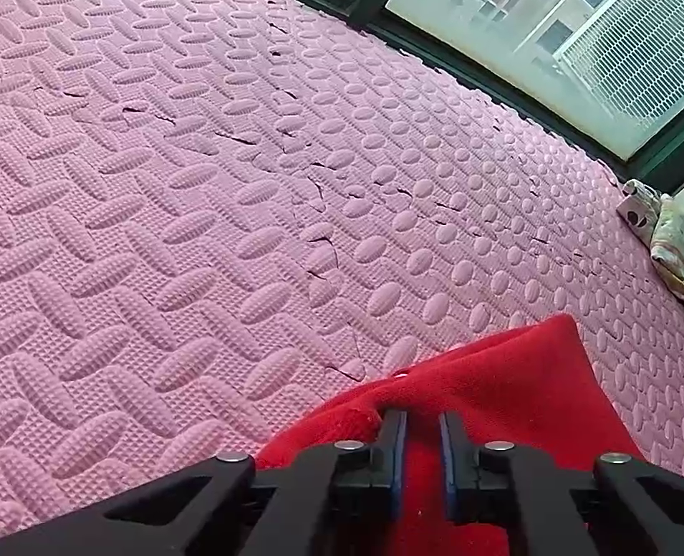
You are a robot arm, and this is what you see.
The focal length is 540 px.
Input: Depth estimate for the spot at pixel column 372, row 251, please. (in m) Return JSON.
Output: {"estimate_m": 0.317}
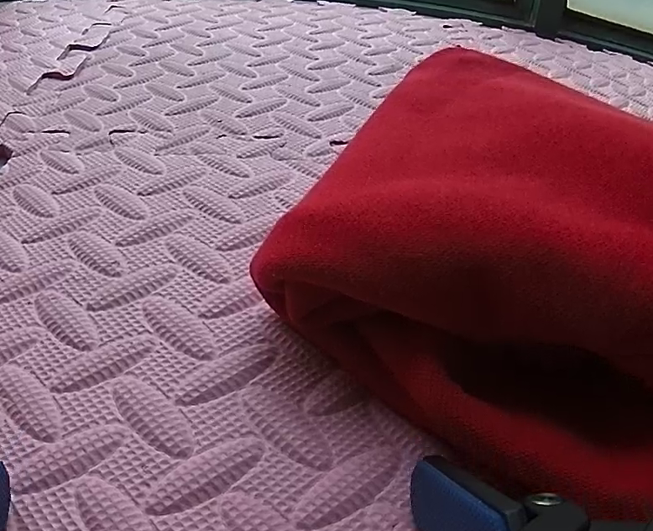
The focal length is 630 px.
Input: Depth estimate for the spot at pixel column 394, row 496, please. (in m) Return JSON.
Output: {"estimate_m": 0.157}
